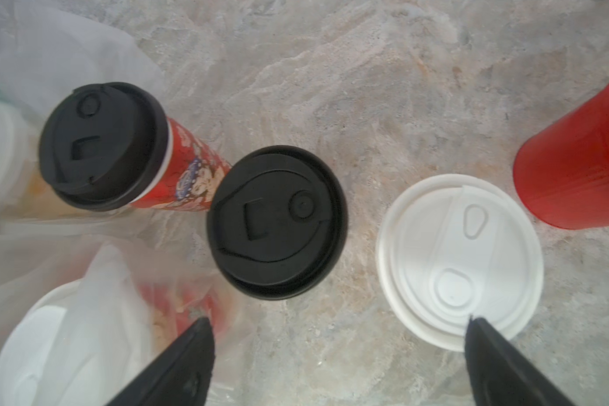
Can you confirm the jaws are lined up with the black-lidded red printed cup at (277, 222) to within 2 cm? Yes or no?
no
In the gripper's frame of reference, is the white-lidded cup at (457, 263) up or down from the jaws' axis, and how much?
Down by 0.026 m.
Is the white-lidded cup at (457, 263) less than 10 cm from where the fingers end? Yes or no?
yes
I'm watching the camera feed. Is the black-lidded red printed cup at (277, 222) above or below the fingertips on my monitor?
Above.
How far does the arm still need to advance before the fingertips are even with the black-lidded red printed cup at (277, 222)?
About 0.081 m.
